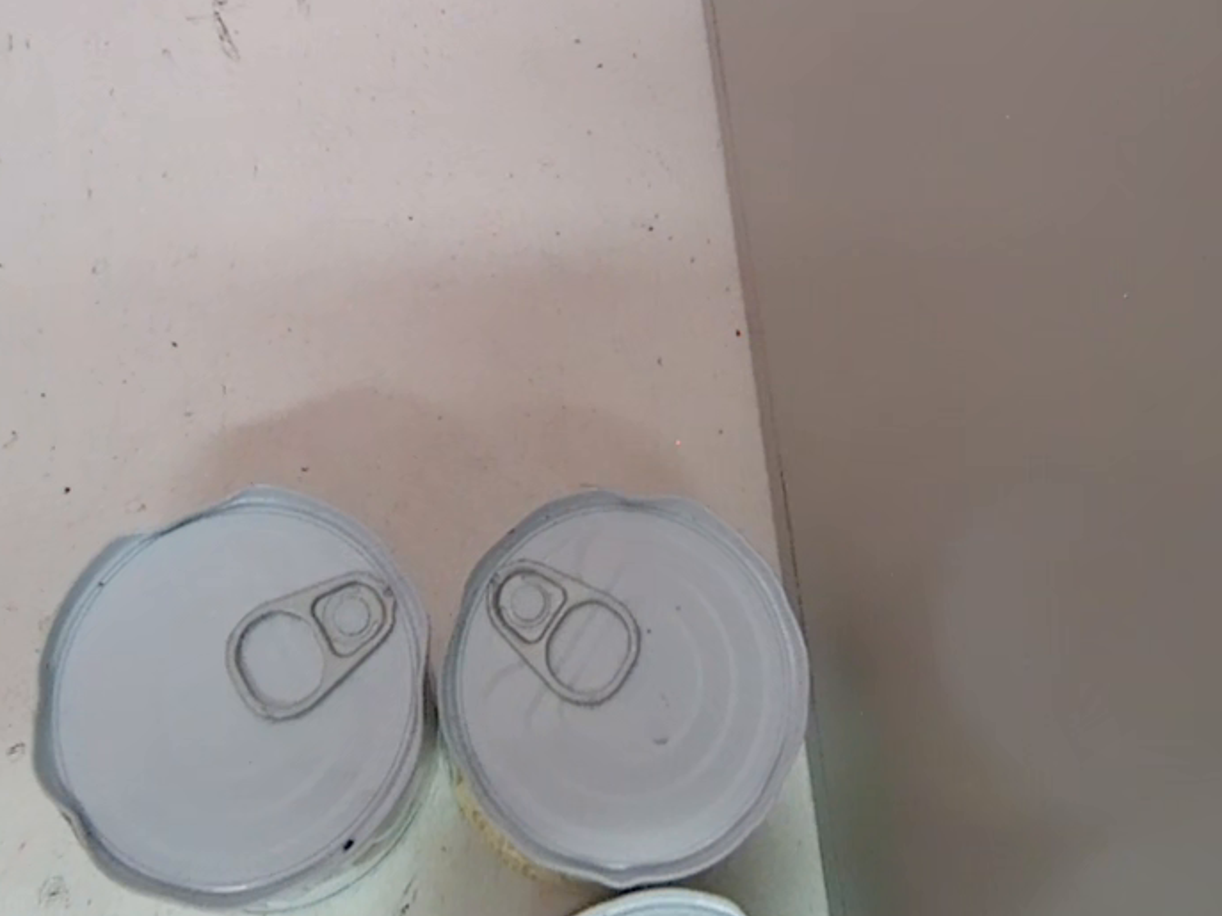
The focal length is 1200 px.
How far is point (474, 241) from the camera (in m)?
0.34
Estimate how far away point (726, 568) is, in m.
0.25
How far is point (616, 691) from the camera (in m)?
0.24
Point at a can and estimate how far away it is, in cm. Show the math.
Pixel: (239, 719)
Endpoints: (42, 683), (427, 710)
Size in pixels = sqrt((427 - 42)**2 + (710 - 683)**2) = 386 px
Actual size ~ 7.3 cm
Depth = focal length * actual size / size in pixels = 1200 * 7.3 / 386 = 22.7 cm
